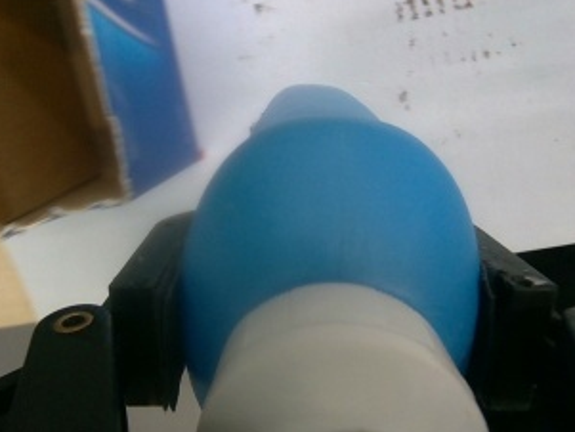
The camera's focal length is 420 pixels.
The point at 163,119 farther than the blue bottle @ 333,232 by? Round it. About 0.22 m
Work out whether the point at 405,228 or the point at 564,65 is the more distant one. The point at 564,65
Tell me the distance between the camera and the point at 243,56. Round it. About 0.36 m
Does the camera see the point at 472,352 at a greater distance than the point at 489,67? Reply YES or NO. NO
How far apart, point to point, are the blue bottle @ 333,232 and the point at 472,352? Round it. About 0.04 m
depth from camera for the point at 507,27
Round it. About 0.35 m
